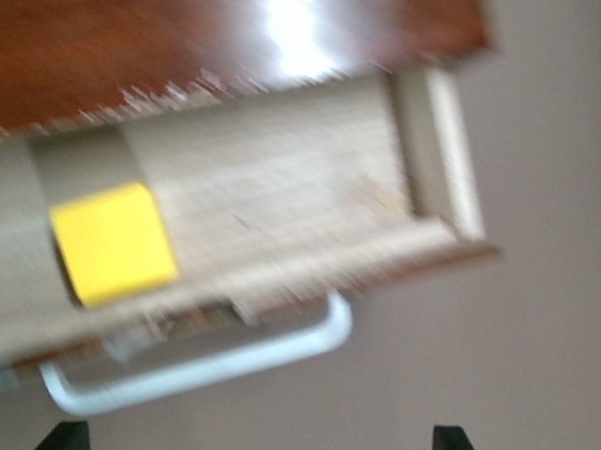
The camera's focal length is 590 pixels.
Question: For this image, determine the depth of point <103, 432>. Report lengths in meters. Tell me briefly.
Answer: Close to 0.457 m.

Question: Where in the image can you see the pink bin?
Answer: I don't see a pink bin.

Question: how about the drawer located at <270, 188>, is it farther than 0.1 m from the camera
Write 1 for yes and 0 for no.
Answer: 1

